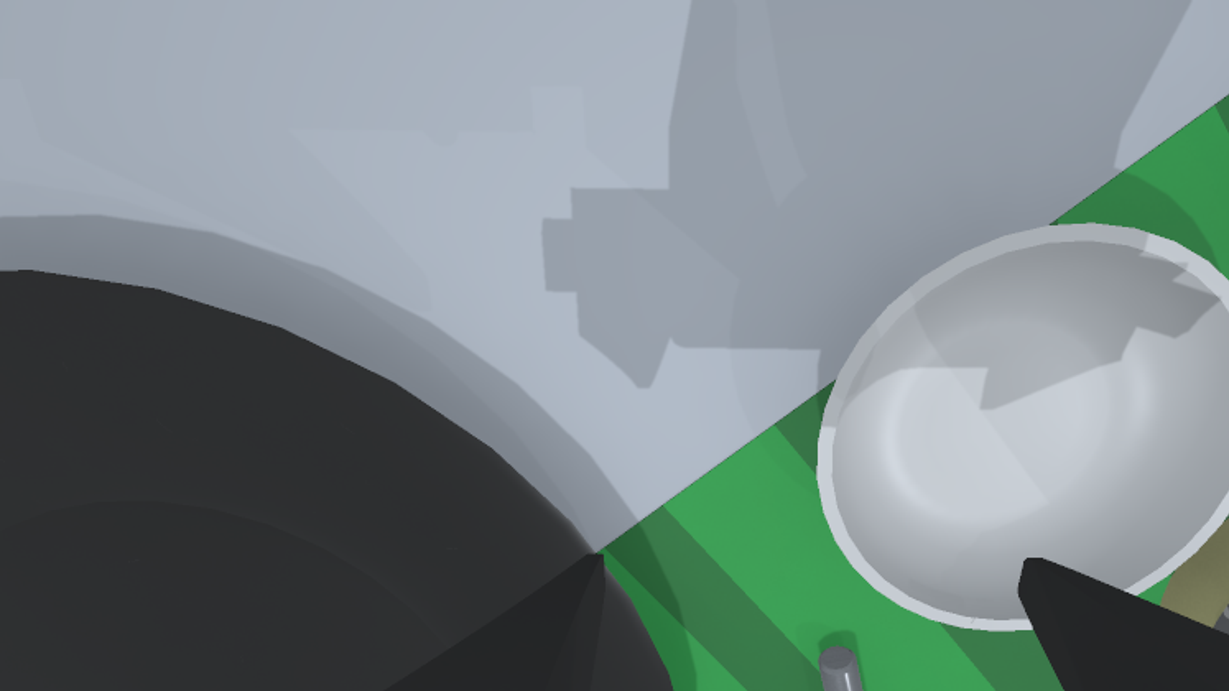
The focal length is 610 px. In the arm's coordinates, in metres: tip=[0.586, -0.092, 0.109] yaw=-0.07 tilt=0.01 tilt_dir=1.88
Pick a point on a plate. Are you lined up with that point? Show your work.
Plate: at (245, 548)
Going straight down, the gripper lands at: (783, 465)
Offset right in the image ≈ -0.130 m
Offset up in the image ≈ -0.022 m
Image right, in the arm's axes = (cos(yaw), sin(yaw)) = (cos(-0.07), sin(-0.07)) = (0.998, -0.070)
Image up, in the arm's axes = (-sin(yaw), cos(yaw)) = (0.070, 0.998)
Move = offset right × image right + offset up × image up = -0.130 × (0.998, -0.070) + (-0.022) × (0.070, 0.998) = (-0.131, -0.013) m
New position = tip + move = (0.586, -0.092) + (-0.131, -0.013) = (0.455, -0.105) m
Distance to move = √((-0.131)² + (-0.013)²) = 0.132 m
Lined up (within 0.02 m)? 0.132 ≥ 0.02, so no
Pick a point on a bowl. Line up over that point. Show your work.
Bowl: at (1043, 422)
Going straight down, the gripper lands at: (783, 465)
Offset right in the image ≈ 0.056 m
Offset up in the image ≈ 0.013 m
Image right, in the arm's axes = (cos(yaw), sin(yaw)) = (cos(-0.07), sin(-0.07)) = (0.998, -0.070)
Image up, in the arm's axes = (-sin(yaw), cos(yaw)) = (0.070, 0.998)
Move = offset right × image right + offset up × image up = 0.056 × (0.998, -0.070) + 0.013 × (0.070, 0.998) = (0.057, 0.009) m
New position = tip + move = (0.586, -0.092) + (0.057, 0.009) = (0.643, -0.083) m
Distance to move = √(0.057² + 0.009²) = 0.058 m
Lined up before the move (within 0.02 m)? 0.058 ≥ 0.02, so no
